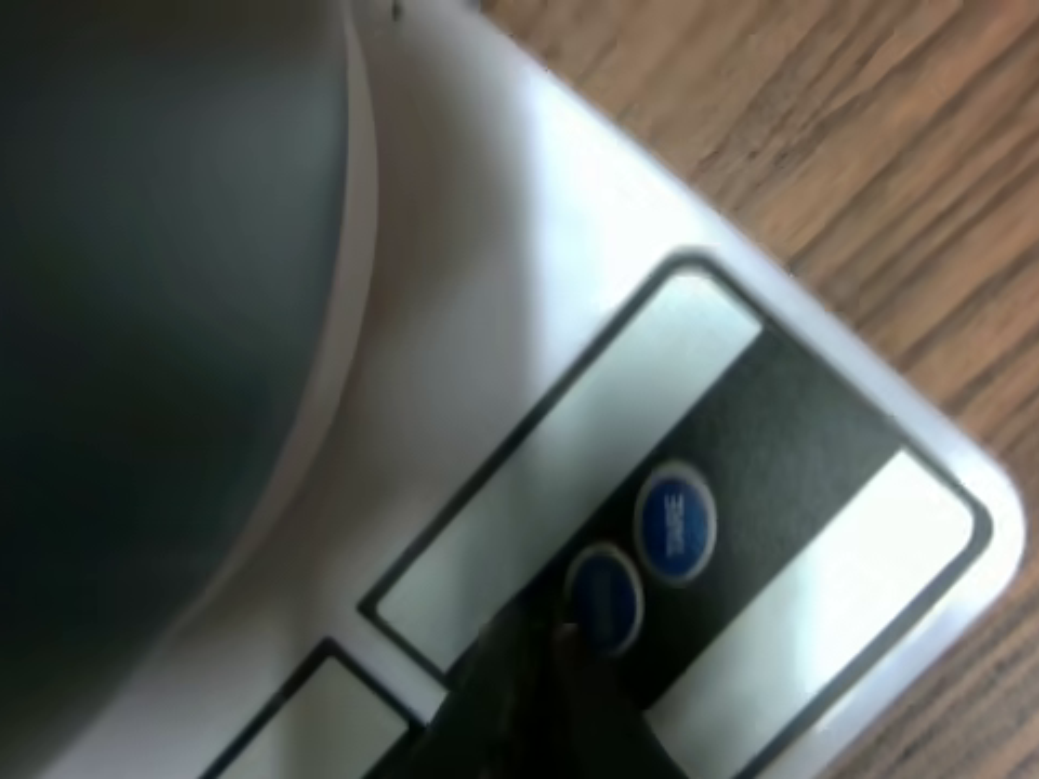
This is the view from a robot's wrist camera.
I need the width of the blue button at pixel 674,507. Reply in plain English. Approximately 11 mm.
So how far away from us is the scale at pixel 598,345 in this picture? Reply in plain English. The scale at pixel 598,345 sits about 93 mm away.
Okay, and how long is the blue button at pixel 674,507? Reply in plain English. 16 mm, roughly.
